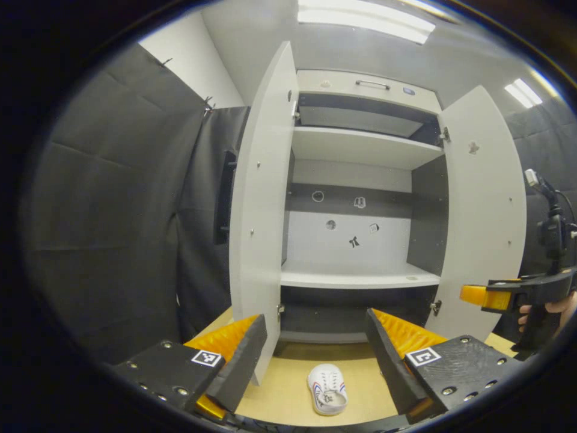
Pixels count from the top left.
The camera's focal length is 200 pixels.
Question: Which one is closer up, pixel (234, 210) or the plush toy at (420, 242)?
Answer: plush toy not visible

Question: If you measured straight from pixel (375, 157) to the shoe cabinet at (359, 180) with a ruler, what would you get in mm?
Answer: 129

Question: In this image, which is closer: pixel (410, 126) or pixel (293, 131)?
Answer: pixel (293, 131)

